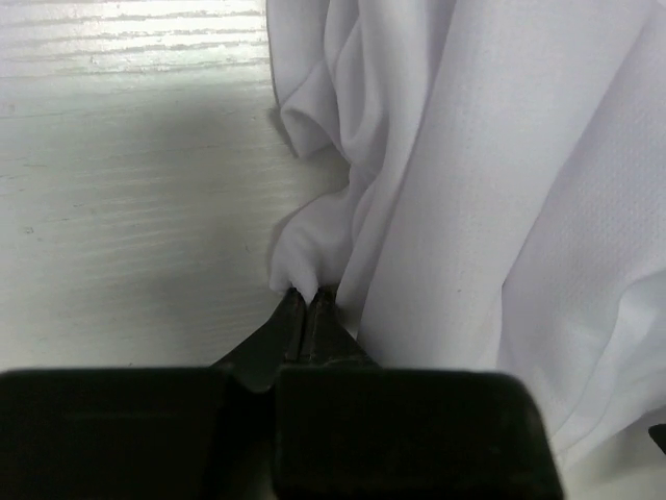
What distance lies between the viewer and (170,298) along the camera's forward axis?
13.7 centimetres

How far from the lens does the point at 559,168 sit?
9.4 centimetres

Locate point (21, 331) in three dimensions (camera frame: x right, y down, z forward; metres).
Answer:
(-0.096, 0.025, 0.128)

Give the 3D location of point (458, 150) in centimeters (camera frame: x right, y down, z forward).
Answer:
(2.8, -2.2, 8.6)

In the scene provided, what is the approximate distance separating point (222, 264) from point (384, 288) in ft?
0.195

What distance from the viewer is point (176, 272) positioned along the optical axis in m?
0.135

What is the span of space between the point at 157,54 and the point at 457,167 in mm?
86

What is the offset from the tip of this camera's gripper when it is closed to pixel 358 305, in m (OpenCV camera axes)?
(0.015, -0.001, -0.028)

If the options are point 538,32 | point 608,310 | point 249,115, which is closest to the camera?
point 538,32

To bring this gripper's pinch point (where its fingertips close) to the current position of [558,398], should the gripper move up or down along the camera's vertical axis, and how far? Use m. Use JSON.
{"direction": "down", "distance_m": 0.025}

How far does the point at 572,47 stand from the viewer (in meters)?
0.080

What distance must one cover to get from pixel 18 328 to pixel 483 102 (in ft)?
0.481

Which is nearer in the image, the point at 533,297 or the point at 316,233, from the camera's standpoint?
the point at 533,297

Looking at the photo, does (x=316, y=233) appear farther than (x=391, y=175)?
Yes

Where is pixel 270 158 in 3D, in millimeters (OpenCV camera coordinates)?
(-18, -30, 130)

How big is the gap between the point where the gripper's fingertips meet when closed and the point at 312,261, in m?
0.019

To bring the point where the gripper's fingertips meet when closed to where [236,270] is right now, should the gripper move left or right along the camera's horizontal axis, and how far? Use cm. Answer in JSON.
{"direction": "left", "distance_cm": 2.5}

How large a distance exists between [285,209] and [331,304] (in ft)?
0.118

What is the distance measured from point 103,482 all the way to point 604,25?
10.6 cm

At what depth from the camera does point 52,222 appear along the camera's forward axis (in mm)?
119

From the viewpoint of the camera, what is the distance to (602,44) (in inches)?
3.18

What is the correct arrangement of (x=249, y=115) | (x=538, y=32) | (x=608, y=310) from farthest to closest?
(x=249, y=115) > (x=608, y=310) > (x=538, y=32)

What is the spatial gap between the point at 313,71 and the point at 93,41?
0.060 meters

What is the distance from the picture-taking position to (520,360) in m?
0.120

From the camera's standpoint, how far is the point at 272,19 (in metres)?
0.116

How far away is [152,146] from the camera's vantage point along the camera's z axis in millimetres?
119

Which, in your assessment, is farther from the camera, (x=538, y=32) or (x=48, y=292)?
(x=48, y=292)
